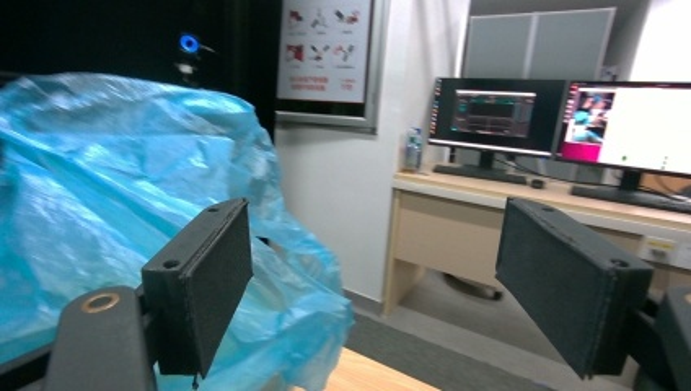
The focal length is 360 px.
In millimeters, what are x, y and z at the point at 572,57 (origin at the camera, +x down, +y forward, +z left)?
(-714, 1821, -1184)

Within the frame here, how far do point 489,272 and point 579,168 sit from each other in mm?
908

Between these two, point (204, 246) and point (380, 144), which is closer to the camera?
point (204, 246)

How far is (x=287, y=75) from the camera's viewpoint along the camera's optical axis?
177.7cm

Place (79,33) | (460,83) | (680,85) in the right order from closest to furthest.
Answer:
(79,33), (680,85), (460,83)

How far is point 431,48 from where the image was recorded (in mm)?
1718

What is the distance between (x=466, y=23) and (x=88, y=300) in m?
2.38

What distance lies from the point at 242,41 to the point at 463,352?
1671mm

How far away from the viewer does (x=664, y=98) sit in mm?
1354

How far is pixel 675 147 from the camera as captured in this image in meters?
1.35

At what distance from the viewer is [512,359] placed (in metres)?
1.52

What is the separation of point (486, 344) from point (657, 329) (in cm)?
177.9

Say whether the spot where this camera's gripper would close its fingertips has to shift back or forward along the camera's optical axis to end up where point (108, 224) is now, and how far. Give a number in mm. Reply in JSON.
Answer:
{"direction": "forward", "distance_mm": 29}

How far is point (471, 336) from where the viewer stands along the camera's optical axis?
65.25 inches

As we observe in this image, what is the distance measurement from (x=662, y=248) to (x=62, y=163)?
1537 millimetres

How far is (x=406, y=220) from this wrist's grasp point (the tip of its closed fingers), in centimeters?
156.9

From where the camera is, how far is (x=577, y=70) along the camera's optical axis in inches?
71.65

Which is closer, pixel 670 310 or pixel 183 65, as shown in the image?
pixel 670 310

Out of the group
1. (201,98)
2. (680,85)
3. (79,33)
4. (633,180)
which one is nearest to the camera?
(201,98)

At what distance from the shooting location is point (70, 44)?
1.16m

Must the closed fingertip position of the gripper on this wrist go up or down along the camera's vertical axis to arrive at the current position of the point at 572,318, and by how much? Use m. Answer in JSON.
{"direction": "down", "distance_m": 0.019}

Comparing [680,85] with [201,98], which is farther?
[680,85]

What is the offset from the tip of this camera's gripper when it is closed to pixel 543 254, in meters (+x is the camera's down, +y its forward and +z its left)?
(0.007, -0.031, -0.037)

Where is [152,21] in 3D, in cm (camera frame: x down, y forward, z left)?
(-66.9, 135.4, 74.1)

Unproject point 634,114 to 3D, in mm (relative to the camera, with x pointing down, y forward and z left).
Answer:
(-323, 1410, -1165)

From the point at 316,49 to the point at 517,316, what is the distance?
1.68 m

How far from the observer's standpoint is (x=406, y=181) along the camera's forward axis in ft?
5.21
